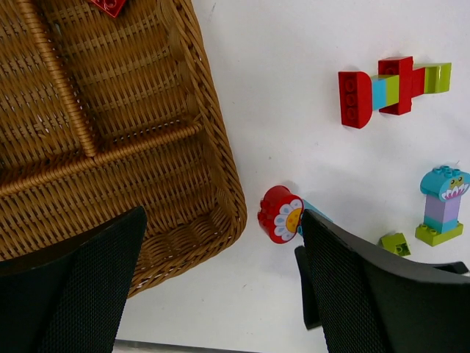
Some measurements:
max dimension of the red lego seen at (355,82) - 2.4 inches.
the red lego seen at (355,82) distance from viewpoint - 12.1 inches.
the red lego seen at (355,82) width across - 1.4 inches.
